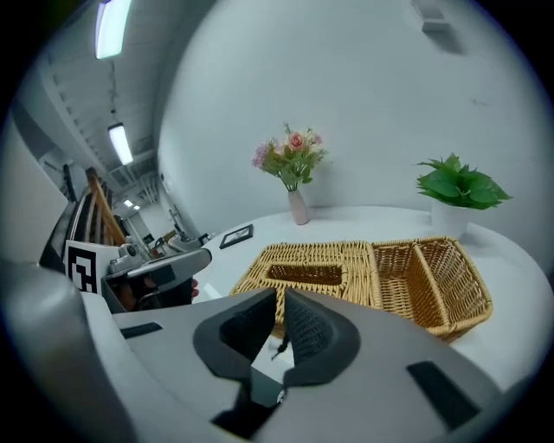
Can you tell me which is farther away, the spot at pixel (270, 210) or the spot at pixel (169, 176)? Reply in plain English. -> Of the two, the spot at pixel (270, 210) and the spot at pixel (169, 176), the farther is the spot at pixel (169, 176).
Give me the range from the camera to the spot at pixel (248, 273). Reply in plain English. -> The distance from the camera to the spot at pixel (248, 273) is 20.6 cm.
How much more distant than the spot at pixel (295, 146) is the spot at pixel (250, 227)? Reply in plain English. -> The distance from the camera to the spot at pixel (250, 227) exceeds that to the spot at pixel (295, 146) by 31.6 cm.
What's the range from the camera to the spot at pixel (262, 141)? Reply in plain English. -> The spot at pixel (262, 141) sits 56.4 cm from the camera.
In this picture, how far from the camera is the spot at pixel (283, 169)? Reply in plain English. -> Measured from the camera, the spot at pixel (283, 169) is 39.1 cm away.
